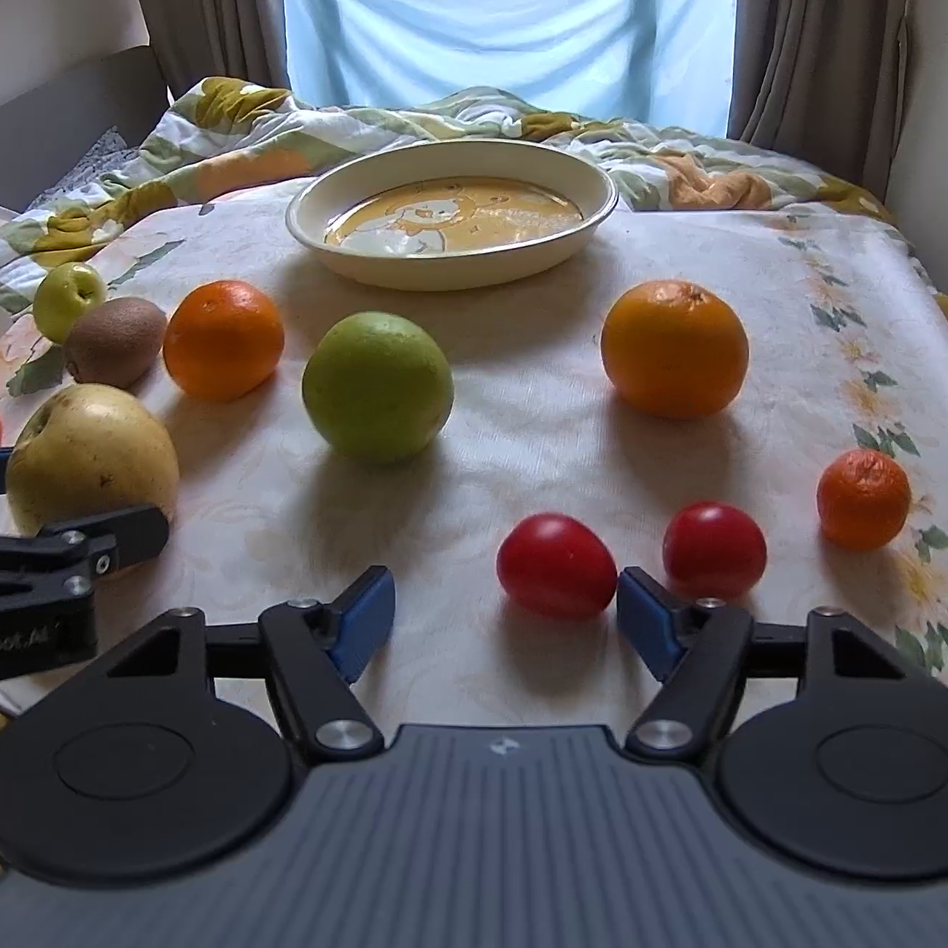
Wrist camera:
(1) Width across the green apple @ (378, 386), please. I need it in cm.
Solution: roughly 5.1 cm
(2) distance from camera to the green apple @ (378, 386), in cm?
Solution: roughly 16.9 cm
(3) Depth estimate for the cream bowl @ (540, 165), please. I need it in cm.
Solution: roughly 34.8 cm
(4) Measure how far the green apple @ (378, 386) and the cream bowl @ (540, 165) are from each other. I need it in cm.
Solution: roughly 26.3 cm
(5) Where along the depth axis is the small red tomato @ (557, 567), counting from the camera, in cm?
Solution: roughly 14.6 cm
